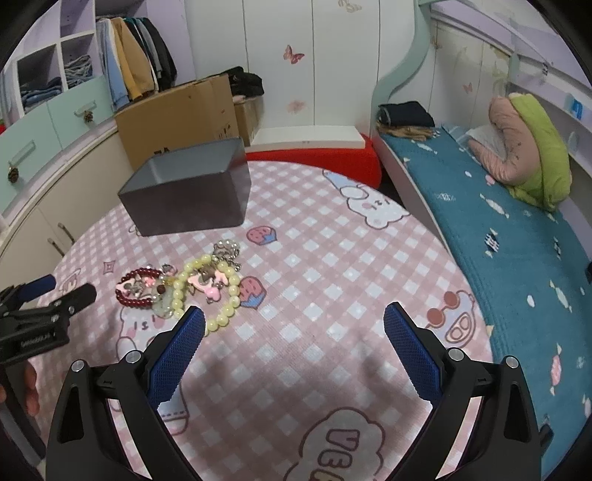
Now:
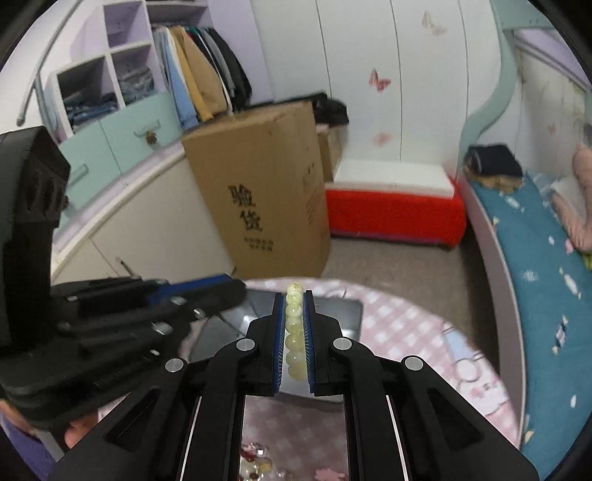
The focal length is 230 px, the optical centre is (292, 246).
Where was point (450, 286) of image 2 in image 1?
hidden
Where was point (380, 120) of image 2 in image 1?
[294, 90]
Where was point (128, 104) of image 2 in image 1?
[70, 87]
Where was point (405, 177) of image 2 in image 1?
[317, 136]
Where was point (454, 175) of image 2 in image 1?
[367, 133]
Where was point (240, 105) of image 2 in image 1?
[166, 86]
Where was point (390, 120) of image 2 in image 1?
[303, 88]
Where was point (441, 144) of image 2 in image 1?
[353, 106]
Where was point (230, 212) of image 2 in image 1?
hidden
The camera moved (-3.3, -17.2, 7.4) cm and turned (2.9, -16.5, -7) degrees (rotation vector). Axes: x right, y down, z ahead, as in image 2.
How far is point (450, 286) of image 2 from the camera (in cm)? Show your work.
Match in image 1: hidden, so can't triangulate
Estimated depth ≈ 96.7 cm
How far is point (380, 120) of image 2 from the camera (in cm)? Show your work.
Match in image 1: (294, 90)
Lens distortion: too large to triangulate
Estimated depth ≈ 109.4 cm
